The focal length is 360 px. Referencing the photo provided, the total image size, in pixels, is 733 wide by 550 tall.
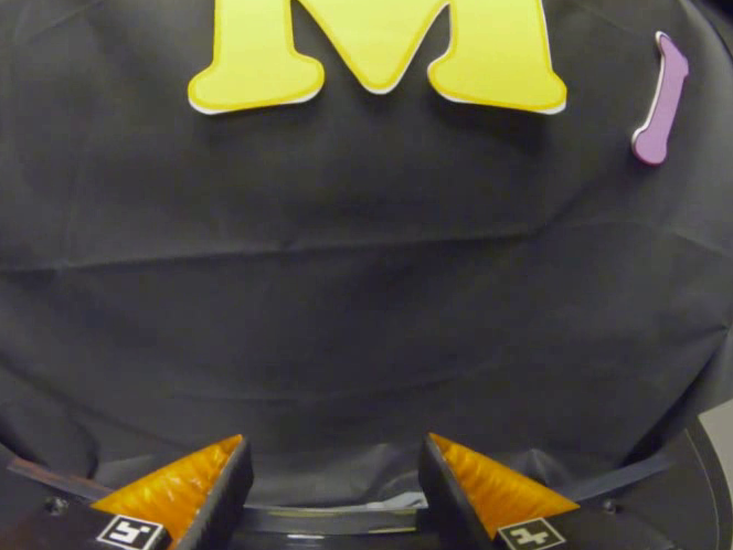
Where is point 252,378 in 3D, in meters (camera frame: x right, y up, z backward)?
(-0.175, -0.180, -0.504)

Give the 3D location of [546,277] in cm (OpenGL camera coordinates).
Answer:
(27.2, 0.1, -48.7)

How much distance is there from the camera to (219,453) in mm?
123

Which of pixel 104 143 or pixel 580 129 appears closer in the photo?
pixel 104 143

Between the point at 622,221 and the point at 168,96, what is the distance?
626 mm

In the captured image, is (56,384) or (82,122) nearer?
(82,122)

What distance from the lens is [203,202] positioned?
0.33m

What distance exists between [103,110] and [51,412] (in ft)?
2.44

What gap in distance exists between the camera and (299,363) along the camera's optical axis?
498mm

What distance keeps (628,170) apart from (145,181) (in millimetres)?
622

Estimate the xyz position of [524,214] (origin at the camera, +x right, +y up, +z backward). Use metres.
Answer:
(0.199, 0.090, -0.412)

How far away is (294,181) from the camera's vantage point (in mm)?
337

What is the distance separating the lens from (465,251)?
428mm

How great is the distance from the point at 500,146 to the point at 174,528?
0.43 m

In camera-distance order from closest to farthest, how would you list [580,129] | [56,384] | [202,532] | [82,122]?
[202,532] → [82,122] → [580,129] → [56,384]

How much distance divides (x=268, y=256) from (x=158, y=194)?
0.15 metres

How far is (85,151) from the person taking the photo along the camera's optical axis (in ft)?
0.86

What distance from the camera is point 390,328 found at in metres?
0.48

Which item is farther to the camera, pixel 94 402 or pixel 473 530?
pixel 94 402

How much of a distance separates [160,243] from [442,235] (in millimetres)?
320

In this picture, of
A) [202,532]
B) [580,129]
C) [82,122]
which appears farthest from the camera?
[580,129]

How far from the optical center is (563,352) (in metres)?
0.60

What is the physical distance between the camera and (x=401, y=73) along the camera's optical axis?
0.900 feet
